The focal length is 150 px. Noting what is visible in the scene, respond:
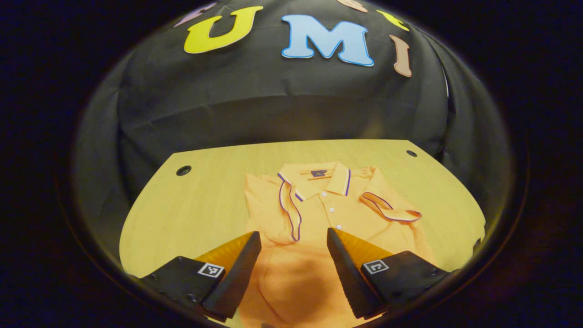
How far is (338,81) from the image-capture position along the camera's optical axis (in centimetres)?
40.5

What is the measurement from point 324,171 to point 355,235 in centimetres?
18.9

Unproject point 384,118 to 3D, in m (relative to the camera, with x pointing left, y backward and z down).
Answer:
(-0.383, -0.481, -0.237)

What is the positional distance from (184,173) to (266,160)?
26.4cm

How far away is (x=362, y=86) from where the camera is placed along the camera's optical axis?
0.399 meters

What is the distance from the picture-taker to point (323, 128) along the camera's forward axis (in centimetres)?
52.6

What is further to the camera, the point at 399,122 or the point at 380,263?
the point at 399,122

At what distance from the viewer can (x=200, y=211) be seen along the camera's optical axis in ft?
0.810

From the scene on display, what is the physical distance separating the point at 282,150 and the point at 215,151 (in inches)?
9.51

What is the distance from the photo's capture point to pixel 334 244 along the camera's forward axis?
108 millimetres

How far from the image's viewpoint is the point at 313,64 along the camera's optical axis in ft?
1.235

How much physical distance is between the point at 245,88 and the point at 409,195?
0.625 m

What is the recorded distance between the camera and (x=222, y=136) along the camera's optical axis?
20.80 inches

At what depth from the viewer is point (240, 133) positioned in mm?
529

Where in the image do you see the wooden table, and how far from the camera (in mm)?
[196,205], 260 mm

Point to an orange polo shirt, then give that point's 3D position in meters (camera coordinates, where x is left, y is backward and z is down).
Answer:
[346,218], at (-0.098, -0.234, 0.103)

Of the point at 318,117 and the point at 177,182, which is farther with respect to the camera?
the point at 318,117

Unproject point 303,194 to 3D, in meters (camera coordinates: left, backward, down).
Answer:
(-0.024, -0.288, 0.059)

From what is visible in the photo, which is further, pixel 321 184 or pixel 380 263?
pixel 321 184
